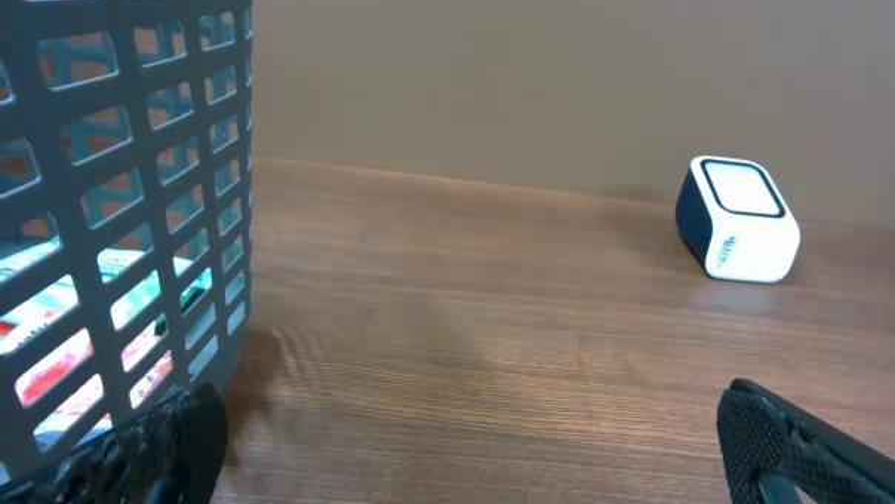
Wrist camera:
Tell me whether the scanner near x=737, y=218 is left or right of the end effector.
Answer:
right
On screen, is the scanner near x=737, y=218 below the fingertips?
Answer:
no
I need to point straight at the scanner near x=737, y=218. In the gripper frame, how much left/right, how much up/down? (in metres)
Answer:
right: 0.250 m and down: 0.113 m
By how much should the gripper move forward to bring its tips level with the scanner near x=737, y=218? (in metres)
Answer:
0.350 m
